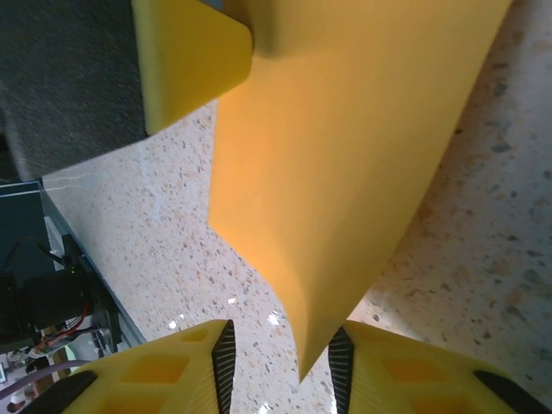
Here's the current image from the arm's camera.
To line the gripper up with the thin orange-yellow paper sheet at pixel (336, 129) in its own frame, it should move 1.6 cm to the right and 5.0 cm up.
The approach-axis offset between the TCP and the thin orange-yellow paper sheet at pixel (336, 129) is 2.9 cm.
